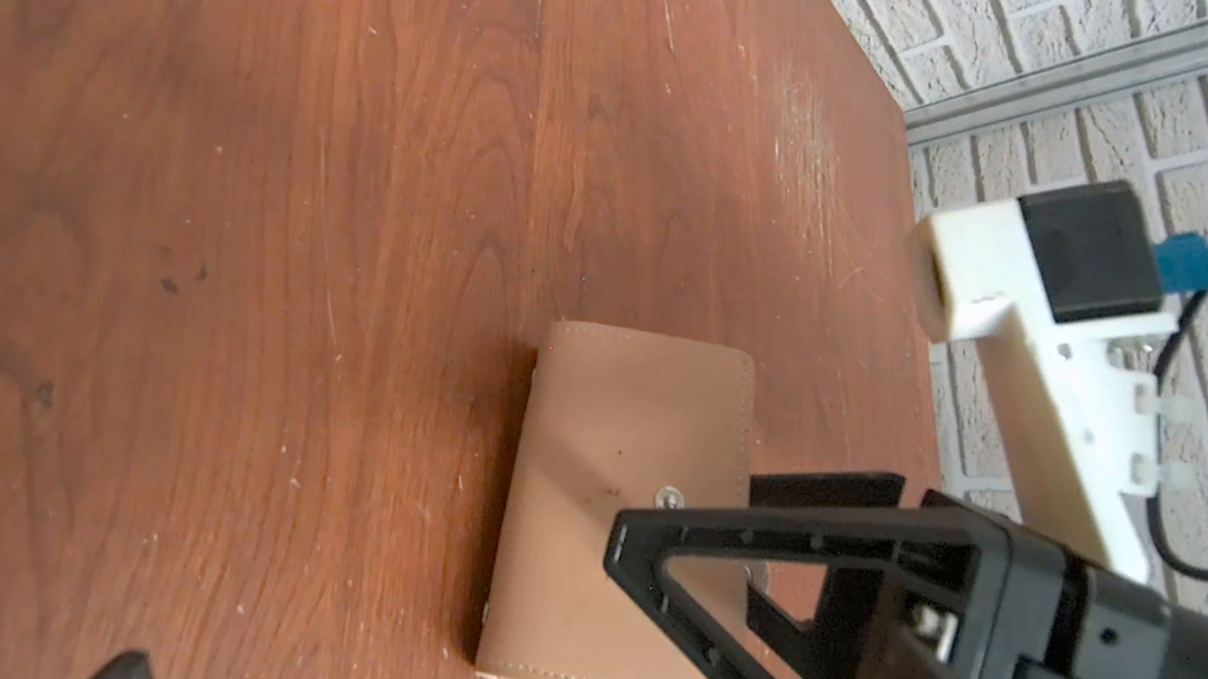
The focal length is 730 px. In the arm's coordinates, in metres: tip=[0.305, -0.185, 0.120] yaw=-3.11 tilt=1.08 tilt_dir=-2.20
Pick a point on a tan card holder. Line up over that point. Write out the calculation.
Tan card holder: at (638, 410)
Going straight down, the gripper lands at: (155, 602)
Gap right in the picture: about 0.127 m
Gap up in the picture: about 0.046 m
Picture right, in the arm's axes = (cos(yaw), sin(yaw)) = (cos(-3.11), sin(-3.11)) = (-1.000, -0.032)
Picture up, in the arm's axes = (-sin(yaw), cos(yaw)) = (0.032, -1.000)
Move = gap right * picture right + gap up * picture up = 0.127 * (-1.000, -0.032) + 0.046 * (0.032, -1.000) = (-0.126, -0.050) m
Target = tip + move = (0.305, -0.185) + (-0.126, -0.050) = (0.179, -0.235) m
Length of the move = sqrt((-0.126)^2 + (-0.050)^2) = 0.136 m
Lined up to begin with (within 0.02 m)? 0.136 >= 0.02, so no
